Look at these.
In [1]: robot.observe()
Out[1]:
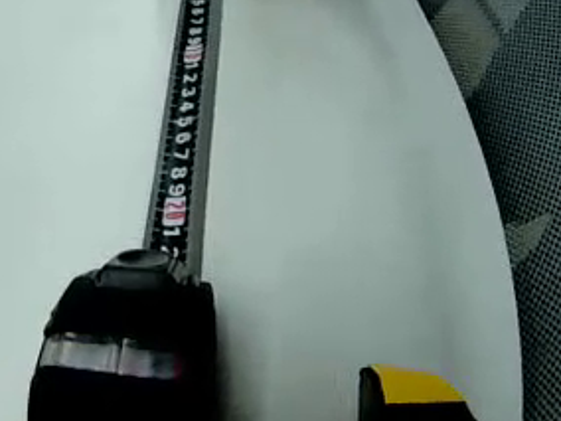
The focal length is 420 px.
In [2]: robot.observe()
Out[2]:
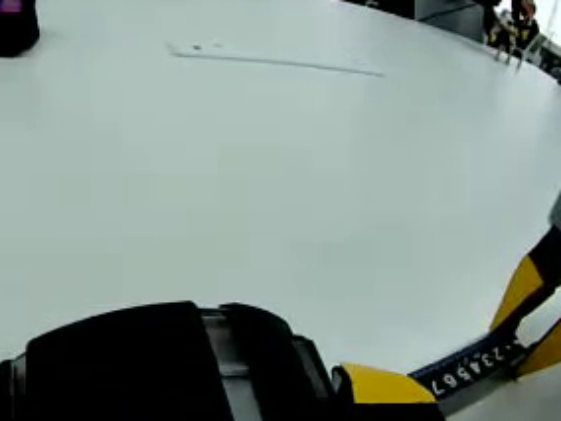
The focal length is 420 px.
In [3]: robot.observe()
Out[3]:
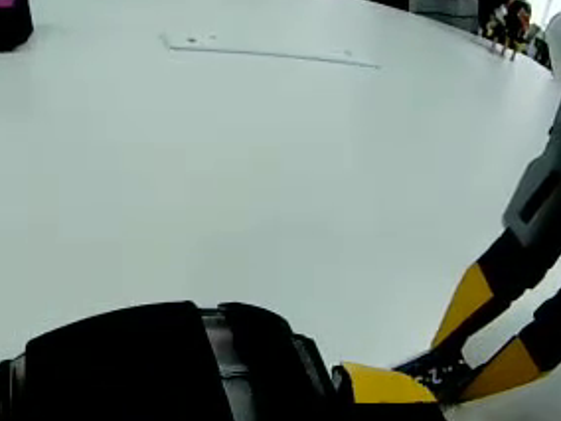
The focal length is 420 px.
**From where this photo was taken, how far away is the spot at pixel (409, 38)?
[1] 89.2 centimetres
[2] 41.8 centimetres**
1

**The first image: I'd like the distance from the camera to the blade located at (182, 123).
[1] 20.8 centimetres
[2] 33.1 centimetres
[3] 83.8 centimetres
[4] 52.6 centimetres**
1

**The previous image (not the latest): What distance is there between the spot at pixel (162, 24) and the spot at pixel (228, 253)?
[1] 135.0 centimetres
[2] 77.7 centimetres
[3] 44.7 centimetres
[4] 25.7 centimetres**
3

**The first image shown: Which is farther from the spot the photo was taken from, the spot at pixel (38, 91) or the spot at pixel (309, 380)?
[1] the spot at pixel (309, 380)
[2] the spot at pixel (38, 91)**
2

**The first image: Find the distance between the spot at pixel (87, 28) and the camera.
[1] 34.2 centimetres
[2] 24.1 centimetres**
2

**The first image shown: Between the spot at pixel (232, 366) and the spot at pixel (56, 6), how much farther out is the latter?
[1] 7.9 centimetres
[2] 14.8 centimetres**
1

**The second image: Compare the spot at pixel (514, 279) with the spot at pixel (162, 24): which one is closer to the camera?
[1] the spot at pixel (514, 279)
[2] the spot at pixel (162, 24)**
1

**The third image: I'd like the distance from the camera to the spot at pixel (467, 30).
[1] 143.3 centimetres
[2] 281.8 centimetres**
1

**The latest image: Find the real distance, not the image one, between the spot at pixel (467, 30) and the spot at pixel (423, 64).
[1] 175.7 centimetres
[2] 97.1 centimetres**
2

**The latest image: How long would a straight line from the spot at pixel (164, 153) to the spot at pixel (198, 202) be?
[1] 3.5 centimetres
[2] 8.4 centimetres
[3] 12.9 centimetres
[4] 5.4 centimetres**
4

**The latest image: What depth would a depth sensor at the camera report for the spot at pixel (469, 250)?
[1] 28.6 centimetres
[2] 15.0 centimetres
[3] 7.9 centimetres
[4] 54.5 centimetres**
1

